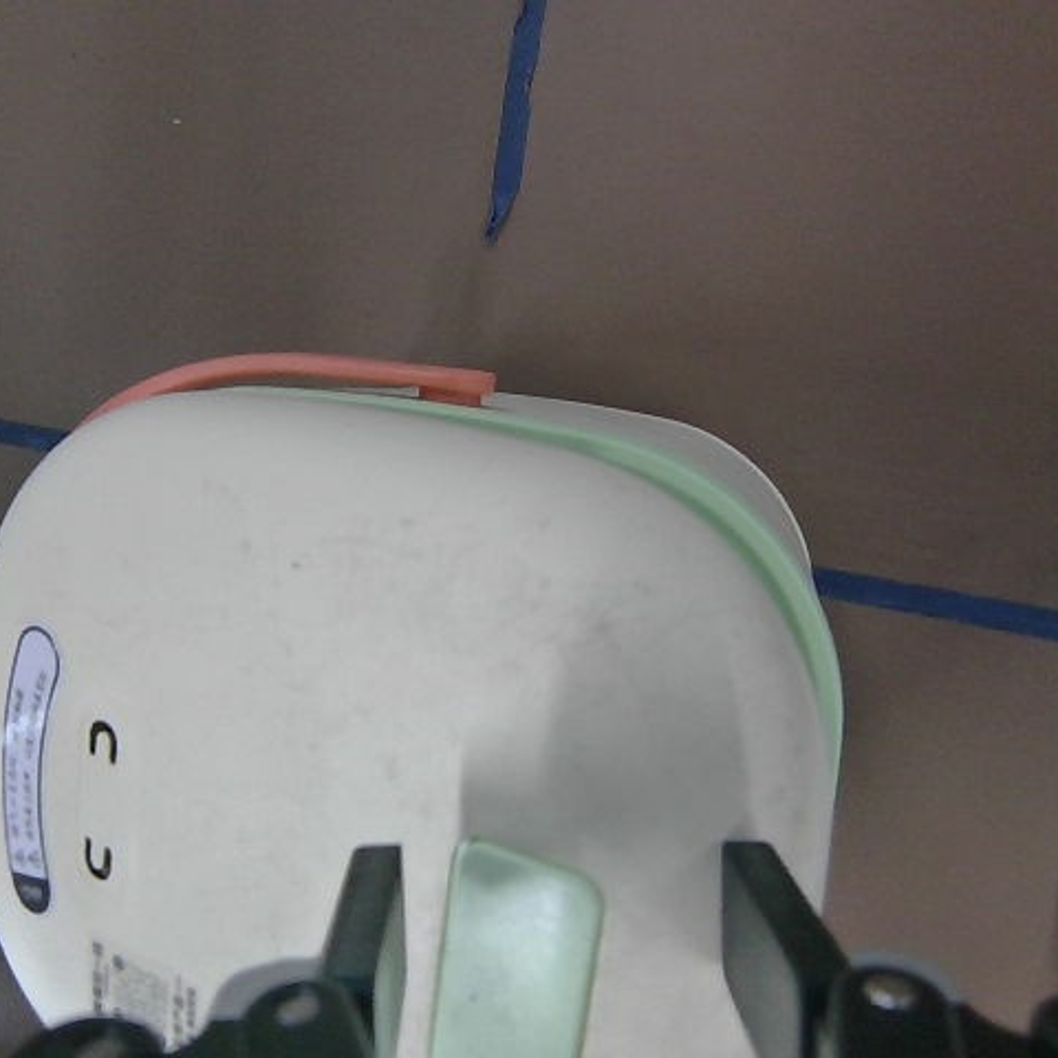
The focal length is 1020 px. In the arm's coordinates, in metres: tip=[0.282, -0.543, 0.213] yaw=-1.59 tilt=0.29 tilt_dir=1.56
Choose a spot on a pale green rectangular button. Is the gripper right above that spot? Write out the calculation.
Pale green rectangular button: pixel (519, 955)
Going straight down, the gripper lands at: (596, 835)
Gap right in the picture ≈ -0.014 m
Gap up in the picture ≈ -0.021 m
Picture right, in the arm's axes = (cos(yaw), sin(yaw)) = (cos(-1.59), sin(-1.59)) = (-0.019, -1.000)
Picture up, in the arm's axes = (-sin(yaw), cos(yaw)) = (1.000, -0.019)
Move = gap right × picture right + gap up × picture up = -0.014 × (-0.019, -1.000) + (-0.021) × (1.000, -0.019) = (-0.021, 0.014) m
Goal = tip + move = (0.282, -0.543) + (-0.021, 0.014) = (0.261, -0.529) m
Distance to move = √((-0.021)² + 0.014²) = 0.025 m
Lined up (within 0.02 m)? 0.025 ≥ 0.02, so no
